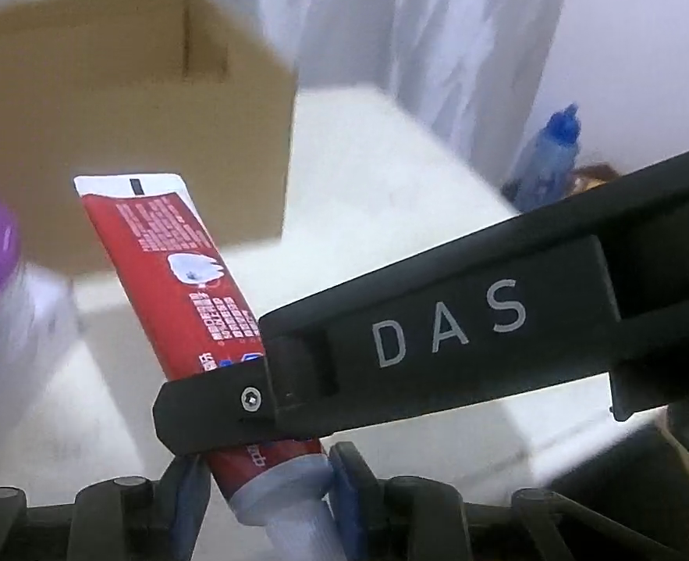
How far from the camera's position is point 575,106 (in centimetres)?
114.1

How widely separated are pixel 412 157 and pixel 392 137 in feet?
0.107

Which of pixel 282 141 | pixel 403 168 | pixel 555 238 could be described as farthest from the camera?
pixel 403 168

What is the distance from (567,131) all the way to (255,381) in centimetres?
116.3

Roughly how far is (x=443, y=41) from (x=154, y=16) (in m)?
0.481

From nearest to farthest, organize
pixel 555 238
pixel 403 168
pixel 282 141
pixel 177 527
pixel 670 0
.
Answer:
pixel 555 238
pixel 177 527
pixel 282 141
pixel 403 168
pixel 670 0

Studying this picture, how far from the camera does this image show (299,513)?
0.377 feet

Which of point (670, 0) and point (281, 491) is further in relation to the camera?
point (670, 0)

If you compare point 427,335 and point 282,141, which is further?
point 282,141

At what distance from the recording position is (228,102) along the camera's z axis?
0.934 feet

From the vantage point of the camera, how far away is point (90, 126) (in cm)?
25.7

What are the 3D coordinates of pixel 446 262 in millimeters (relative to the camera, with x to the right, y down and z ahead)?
(12, -2, 69)

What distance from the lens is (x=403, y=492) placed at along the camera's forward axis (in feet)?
0.334

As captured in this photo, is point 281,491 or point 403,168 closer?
point 281,491

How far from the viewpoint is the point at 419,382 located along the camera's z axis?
0.236 feet

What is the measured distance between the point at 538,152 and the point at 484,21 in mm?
379

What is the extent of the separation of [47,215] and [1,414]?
0.109m

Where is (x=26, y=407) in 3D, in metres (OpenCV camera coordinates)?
(-0.148, 0.059, 0.238)

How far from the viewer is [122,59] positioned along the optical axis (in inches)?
18.26

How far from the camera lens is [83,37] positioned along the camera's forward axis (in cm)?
43.4

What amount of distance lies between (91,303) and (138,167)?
0.254 feet

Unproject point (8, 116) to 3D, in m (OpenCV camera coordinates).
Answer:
(-0.156, -0.081, 0.233)

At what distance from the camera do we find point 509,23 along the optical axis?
2.807 feet
